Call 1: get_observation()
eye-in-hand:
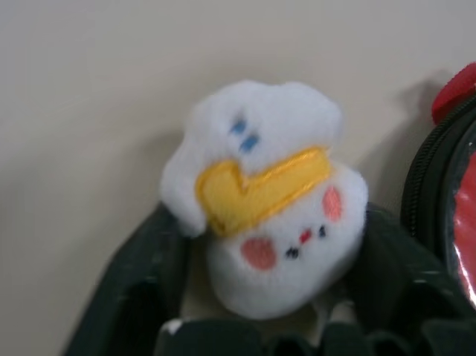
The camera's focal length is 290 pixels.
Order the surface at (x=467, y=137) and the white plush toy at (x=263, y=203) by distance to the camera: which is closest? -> the white plush toy at (x=263, y=203)
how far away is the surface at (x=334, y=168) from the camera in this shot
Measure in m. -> 0.083 metres
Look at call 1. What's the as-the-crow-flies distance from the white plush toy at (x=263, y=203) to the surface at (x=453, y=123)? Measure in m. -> 0.081 metres
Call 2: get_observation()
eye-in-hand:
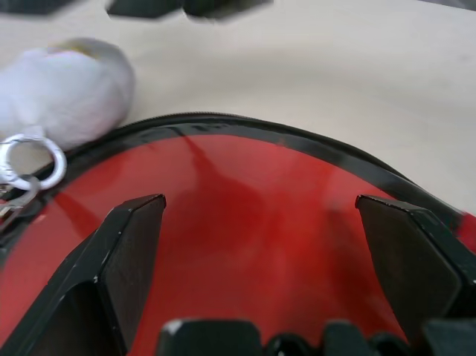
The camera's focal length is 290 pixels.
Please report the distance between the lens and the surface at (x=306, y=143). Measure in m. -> 0.143 metres
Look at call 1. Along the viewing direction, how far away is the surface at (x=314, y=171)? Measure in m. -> 0.079 metres
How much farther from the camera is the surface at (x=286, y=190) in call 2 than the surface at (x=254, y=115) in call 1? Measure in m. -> 0.043 metres
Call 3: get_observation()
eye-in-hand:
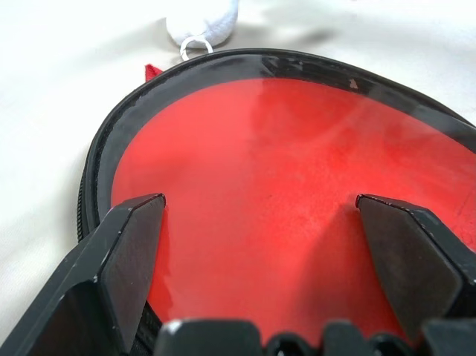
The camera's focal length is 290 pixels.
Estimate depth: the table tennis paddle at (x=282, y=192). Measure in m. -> 0.115 metres
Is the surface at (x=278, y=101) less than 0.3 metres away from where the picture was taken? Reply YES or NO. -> YES
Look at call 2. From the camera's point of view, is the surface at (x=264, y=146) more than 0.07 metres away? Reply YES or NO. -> YES
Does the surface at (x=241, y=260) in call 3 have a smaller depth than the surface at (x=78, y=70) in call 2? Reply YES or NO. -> YES
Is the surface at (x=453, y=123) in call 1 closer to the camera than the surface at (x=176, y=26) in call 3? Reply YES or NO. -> YES
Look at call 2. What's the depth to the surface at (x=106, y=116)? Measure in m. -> 0.152 metres
